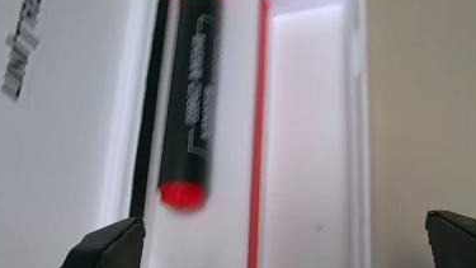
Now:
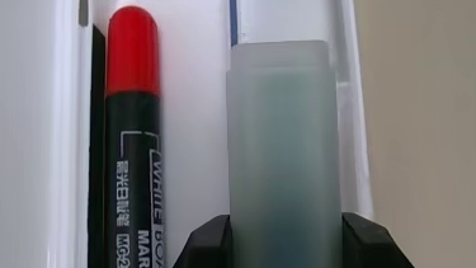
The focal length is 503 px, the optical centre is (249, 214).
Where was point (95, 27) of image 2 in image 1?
out of view
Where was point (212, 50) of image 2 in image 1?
out of view
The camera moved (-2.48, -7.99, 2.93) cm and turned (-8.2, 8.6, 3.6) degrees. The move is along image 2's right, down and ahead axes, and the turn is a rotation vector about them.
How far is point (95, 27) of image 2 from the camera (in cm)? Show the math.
In image 1: out of view, so can't triangulate
Depth by eye ≈ 17.0 cm
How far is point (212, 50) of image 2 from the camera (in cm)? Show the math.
In image 1: out of view, so can't triangulate
Depth by eye ≈ 17.0 cm
